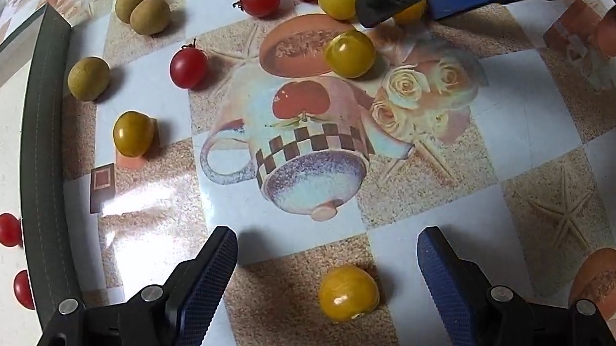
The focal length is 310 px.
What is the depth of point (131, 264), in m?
0.120
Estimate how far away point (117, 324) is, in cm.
6.1
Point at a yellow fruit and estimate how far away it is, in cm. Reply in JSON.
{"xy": [347, 293], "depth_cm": 9.9}
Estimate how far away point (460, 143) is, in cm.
13.3
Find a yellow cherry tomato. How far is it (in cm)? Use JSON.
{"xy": [349, 53], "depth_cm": 13.0}
